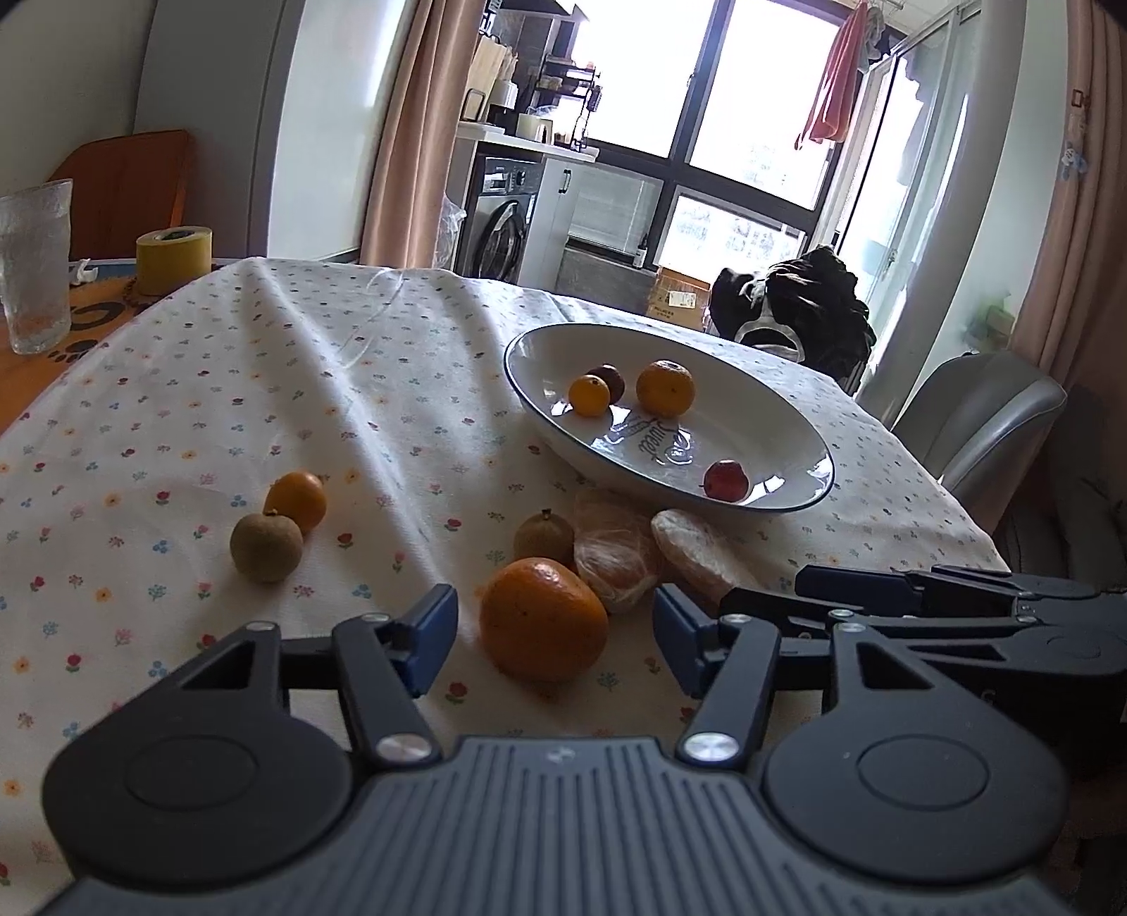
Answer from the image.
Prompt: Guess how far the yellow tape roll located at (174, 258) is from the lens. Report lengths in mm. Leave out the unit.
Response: 349

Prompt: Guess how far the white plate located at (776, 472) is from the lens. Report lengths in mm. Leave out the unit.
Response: 308

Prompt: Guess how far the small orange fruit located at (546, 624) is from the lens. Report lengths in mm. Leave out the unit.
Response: 157

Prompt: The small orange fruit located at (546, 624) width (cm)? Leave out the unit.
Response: 4.1

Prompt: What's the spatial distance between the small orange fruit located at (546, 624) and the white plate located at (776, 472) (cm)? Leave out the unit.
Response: 21.1

